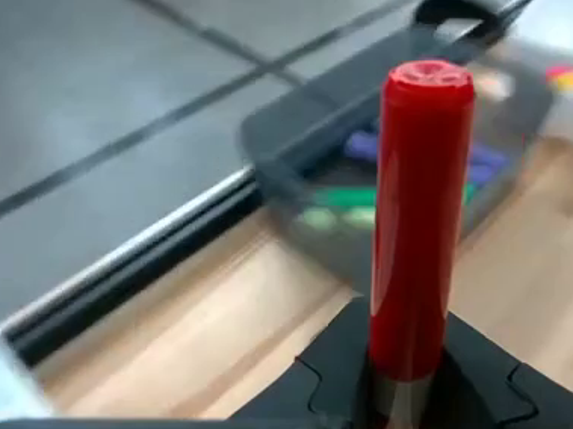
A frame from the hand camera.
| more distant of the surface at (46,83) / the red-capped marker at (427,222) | the surface at (46,83) |
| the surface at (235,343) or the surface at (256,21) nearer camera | the surface at (235,343) |
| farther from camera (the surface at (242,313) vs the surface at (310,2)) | the surface at (310,2) |
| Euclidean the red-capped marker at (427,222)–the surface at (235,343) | 0.256 metres |
